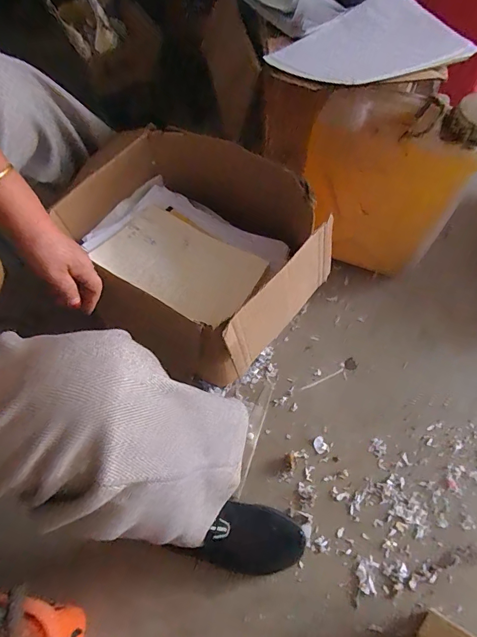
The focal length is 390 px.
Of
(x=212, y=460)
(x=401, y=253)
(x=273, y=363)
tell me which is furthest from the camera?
(x=273, y=363)

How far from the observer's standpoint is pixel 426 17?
64.9cm

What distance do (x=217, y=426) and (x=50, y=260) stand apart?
10.55 inches

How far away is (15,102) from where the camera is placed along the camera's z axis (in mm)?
550

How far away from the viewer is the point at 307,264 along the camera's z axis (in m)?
0.584

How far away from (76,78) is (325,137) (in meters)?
0.760

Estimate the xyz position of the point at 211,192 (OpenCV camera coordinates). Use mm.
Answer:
(-50, -233, 722)

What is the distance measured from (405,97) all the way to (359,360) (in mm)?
442

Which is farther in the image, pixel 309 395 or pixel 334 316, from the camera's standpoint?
pixel 334 316

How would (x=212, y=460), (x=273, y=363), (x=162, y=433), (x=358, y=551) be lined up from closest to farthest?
(x=162, y=433), (x=212, y=460), (x=358, y=551), (x=273, y=363)

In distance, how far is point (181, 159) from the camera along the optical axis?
0.705 m

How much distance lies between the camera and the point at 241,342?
54.4 centimetres

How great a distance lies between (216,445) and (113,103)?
0.992m

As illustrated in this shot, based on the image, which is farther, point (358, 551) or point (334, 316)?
point (334, 316)

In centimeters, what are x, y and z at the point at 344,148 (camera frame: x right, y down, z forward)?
(16.5, -26.5, 60.5)

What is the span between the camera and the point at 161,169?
0.726m

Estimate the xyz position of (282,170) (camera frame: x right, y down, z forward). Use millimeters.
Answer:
(69, -235, 616)

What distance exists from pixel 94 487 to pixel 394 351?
2.037ft

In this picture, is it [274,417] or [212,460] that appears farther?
[274,417]

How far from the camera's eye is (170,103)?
3.424 ft

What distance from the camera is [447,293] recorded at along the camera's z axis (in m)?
0.778

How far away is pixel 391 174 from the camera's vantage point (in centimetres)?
58.5

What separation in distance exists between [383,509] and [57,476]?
0.556m
